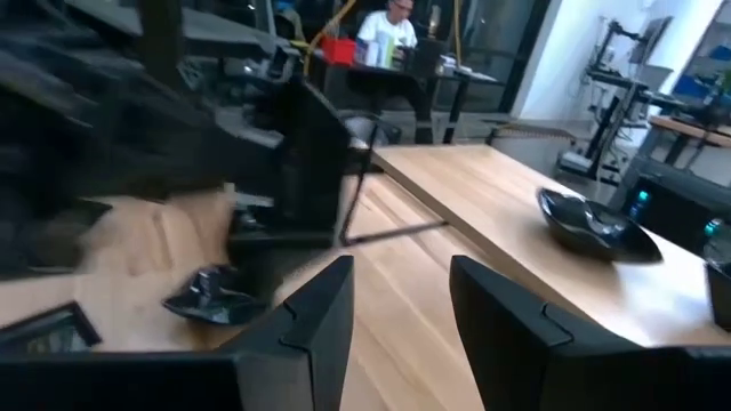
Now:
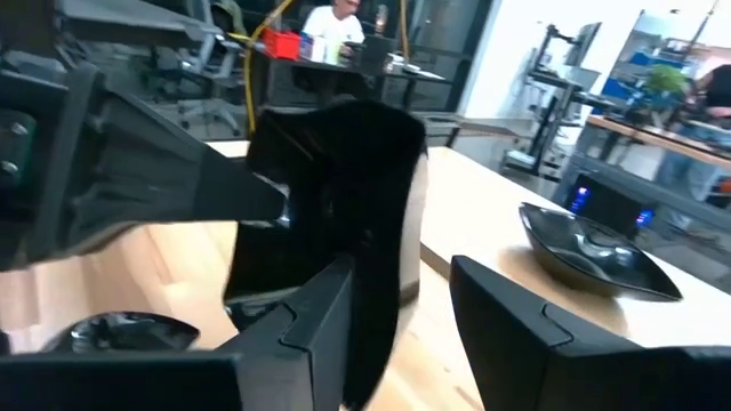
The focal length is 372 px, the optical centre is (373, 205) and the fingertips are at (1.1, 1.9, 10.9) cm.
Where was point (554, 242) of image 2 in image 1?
[566, 219]
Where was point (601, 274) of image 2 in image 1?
[601, 243]
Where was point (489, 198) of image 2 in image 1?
[522, 192]
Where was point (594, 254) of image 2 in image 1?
[599, 229]
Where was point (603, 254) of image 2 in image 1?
[606, 229]
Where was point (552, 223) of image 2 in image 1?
[567, 205]
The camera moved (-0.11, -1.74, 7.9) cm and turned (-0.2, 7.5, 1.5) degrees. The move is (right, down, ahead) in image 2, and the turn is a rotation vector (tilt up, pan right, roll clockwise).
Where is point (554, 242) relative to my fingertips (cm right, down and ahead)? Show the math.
In image 1: (566, 219)
Lens distortion: small
Corrected for the turn = (566, 219) rotated by (0.2, -7.5, -1.5) degrees = (508, 213)
Parallax in x = 508 - 554 = -46 px
Pixels from centre = 508 - 373 = 135 px
Depth = (focal length · move right - pixels from centre · move ahead) / parallax = (372 · (-0.11) - 135 · 7.9) / (-46) = (-40.92 - 1066.5) / (-46) = -1107.42 / (-46) = 24.1 cm
Right of the camera = (x - centre x) · depth / focal length = (554 - 373) · 24.1 / 372 = 11.7 cm
Down from the camera = (y - centre y) · depth / focal length = (242 - 205) · 24.1 / 372 = 2.4 cm
Offset = (right, down, depth) - fingertips = (11.7, 2.4, 24.1) - (1.1, 1.9, 10.9) = (10.6, 0.5, 13.2) cm
Between the fingers? no
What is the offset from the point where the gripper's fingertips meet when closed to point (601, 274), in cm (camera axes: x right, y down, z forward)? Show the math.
In image 1: (601, 243)
Lens distortion: small
Corrected for the turn = (601, 243) rotated by (0.2, -7.5, -1.5) degrees = (539, 234)
Parallax in x = 539 - 601 = -62 px
Pixels from centre = 539 - 373 = 166 px
Depth = (focal length · move right - pixels from centre · move ahead) / parallax = (372 · (-0.11) - 166 · 7.9) / (-62) = (-40.92 - 1311.4) / (-62) = -1352.32 / (-62) = 21.8 cm
Right of the camera = (x - centre x) · depth / focal length = (601 - 373) · 21.8 / 372 = 13.4 cm
Down from the camera = (y - centre y) · depth / focal length = (274 - 205) · 21.8 / 372 = 4.0 cm
Offset = (right, down, depth) - fingertips = (13.4, 4.0, 21.8) - (1.1, 1.9, 10.9) = (12.3, 2.1, 10.9) cm
Between the fingers? no
